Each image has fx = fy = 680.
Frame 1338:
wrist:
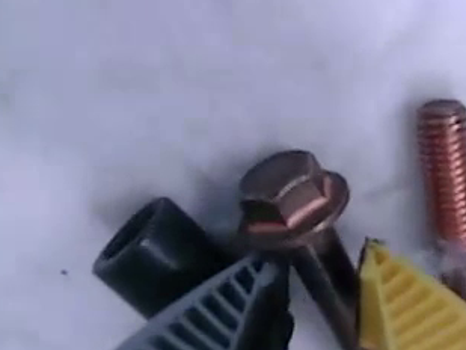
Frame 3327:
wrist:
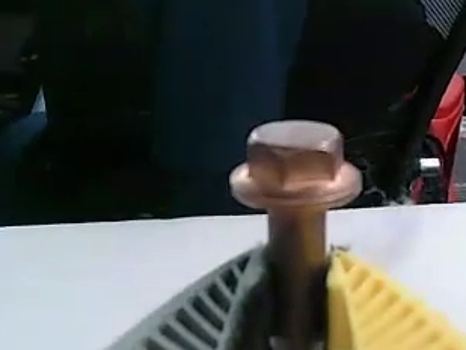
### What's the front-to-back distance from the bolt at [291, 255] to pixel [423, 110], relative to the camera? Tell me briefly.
Looks like 25.5in.

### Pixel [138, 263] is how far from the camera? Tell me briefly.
Looks like 19.6in.

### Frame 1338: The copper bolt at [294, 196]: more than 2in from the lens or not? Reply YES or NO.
YES.

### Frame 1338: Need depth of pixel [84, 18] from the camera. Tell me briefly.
4.5in from the camera.

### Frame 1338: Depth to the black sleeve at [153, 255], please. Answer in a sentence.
It's 4.6in away.

